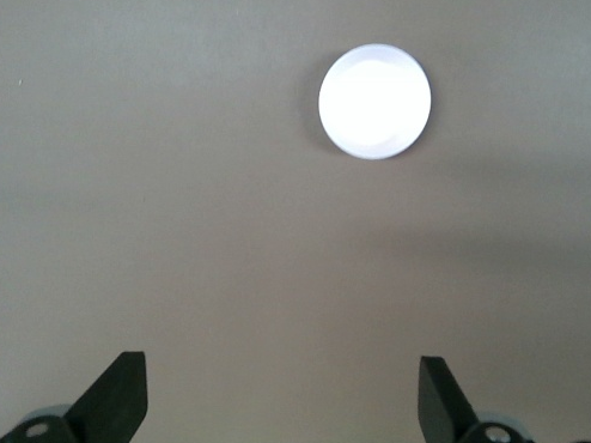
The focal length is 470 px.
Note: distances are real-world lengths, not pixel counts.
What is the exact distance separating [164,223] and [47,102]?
0.21 m

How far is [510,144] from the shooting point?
52.9 centimetres

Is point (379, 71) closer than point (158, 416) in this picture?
Yes

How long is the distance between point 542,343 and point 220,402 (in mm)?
437

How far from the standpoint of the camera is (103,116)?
1.889ft

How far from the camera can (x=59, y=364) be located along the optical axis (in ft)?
2.20

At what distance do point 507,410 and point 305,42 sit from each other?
0.54 m

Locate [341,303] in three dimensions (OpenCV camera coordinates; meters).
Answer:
(0.060, 0.105, 0.601)

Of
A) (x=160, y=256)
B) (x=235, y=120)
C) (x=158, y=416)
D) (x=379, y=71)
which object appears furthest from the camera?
(x=158, y=416)

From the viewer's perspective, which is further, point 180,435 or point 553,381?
point 180,435

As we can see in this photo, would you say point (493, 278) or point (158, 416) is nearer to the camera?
point (493, 278)

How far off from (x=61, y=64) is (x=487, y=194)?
0.54 metres

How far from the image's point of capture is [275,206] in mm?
580

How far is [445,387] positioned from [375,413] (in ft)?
1.81

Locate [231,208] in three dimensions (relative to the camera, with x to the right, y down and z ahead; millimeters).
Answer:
(-80, -16, 587)

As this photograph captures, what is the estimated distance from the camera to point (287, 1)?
0.52 metres

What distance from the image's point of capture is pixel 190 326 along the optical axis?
633 mm

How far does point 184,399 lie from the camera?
66.2 centimetres

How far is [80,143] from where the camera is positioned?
23.14 inches

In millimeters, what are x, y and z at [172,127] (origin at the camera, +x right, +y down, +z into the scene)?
(-150, -115, 569)

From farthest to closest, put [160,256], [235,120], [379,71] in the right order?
[160,256]
[235,120]
[379,71]

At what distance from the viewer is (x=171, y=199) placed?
23.32 inches

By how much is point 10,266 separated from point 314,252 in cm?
41.5
